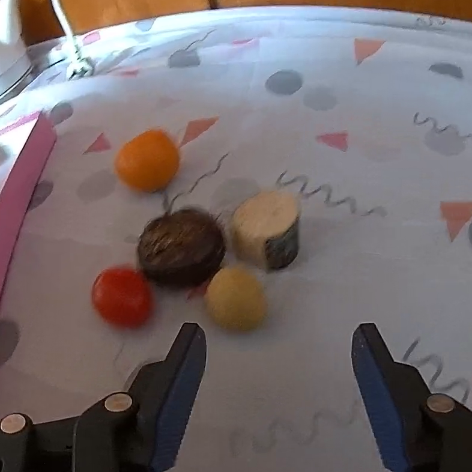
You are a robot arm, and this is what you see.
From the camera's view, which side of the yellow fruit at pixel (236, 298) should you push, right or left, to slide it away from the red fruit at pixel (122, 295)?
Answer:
left
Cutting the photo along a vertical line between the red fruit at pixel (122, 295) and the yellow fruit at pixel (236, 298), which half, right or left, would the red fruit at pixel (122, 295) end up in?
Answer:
left
